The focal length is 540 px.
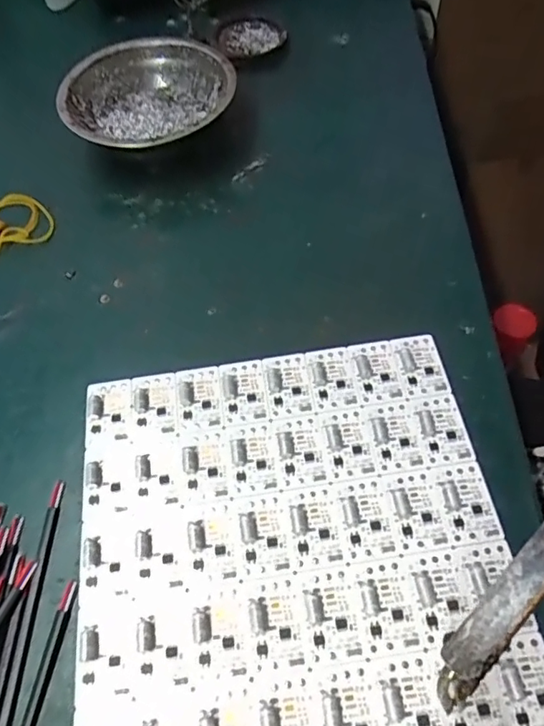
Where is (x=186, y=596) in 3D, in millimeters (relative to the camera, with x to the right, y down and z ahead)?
(-40, 109, 251)

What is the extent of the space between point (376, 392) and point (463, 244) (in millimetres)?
120

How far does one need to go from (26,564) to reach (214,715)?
0.112 m

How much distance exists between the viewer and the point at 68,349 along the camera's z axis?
0.327 metres

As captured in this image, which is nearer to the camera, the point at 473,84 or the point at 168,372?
the point at 168,372

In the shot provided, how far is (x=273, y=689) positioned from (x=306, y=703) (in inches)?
0.60

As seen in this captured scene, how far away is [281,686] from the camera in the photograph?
0.231 meters

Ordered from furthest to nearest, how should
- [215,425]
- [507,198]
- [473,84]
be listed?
[507,198] → [473,84] → [215,425]

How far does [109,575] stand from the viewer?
257mm

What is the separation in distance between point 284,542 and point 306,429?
61mm

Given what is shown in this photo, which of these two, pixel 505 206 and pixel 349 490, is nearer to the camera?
pixel 349 490

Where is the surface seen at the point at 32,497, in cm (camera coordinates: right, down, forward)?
(-12.4, 7.0, 28.0)

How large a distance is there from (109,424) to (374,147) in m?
0.273

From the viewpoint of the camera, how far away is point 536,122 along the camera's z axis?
0.728 meters

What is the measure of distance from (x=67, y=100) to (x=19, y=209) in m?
0.087

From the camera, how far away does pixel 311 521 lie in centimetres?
26.7

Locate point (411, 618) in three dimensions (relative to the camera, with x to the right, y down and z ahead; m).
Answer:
(0.063, 0.115, 0.242)

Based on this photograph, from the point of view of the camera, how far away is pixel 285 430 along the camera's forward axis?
29.3cm

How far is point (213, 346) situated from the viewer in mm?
322

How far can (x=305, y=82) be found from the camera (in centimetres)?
43.0

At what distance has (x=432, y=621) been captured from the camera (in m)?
0.241

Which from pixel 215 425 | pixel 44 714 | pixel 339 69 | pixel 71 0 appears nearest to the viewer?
pixel 44 714

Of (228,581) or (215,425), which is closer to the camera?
(228,581)
